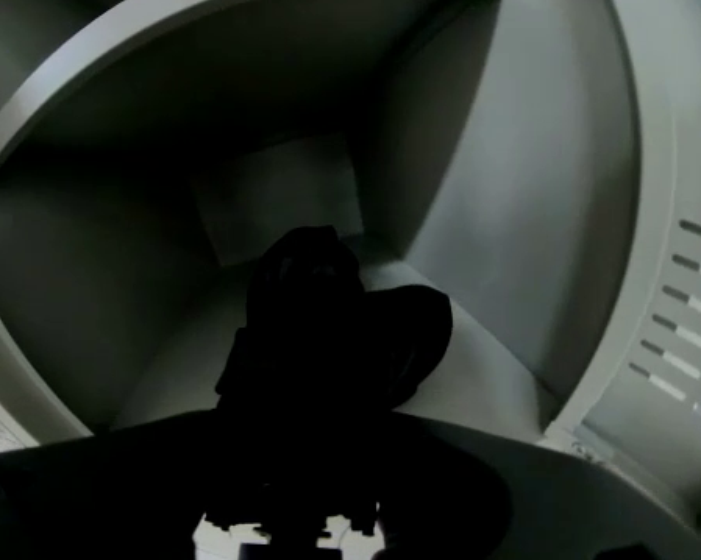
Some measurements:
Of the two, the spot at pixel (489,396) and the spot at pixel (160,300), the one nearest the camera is the spot at pixel (489,396).
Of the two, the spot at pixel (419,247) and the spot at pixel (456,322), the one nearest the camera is the spot at pixel (456,322).
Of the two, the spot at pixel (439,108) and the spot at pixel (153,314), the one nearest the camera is the spot at pixel (439,108).
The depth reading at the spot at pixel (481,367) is 13.5 cm.
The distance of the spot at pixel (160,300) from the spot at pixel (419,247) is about 28.9 cm.
